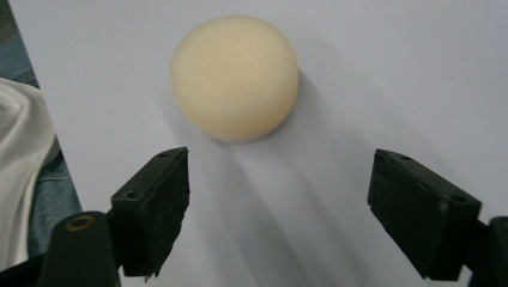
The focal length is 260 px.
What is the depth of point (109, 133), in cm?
15.3
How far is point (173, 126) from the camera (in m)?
0.15
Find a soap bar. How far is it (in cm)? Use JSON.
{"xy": [235, 65], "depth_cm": 12.1}
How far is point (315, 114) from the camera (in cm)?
14.7
